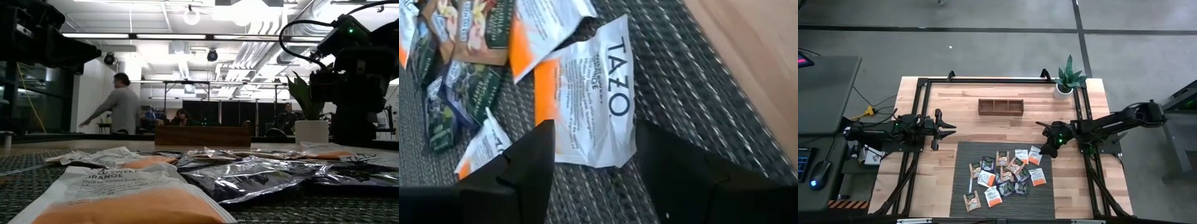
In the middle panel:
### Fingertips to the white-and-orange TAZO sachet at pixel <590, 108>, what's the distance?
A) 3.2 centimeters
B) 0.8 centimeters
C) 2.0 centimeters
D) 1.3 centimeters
A) 3.2 centimeters

